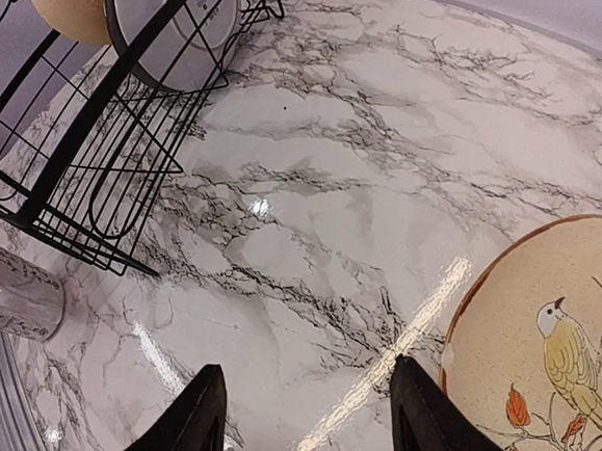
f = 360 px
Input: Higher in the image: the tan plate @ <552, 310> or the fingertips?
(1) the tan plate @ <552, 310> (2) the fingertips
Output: (1)
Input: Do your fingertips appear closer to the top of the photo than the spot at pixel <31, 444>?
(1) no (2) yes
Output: (2)
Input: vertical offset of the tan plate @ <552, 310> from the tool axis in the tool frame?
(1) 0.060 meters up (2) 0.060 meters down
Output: (2)
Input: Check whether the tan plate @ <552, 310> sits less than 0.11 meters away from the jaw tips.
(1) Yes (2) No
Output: (2)
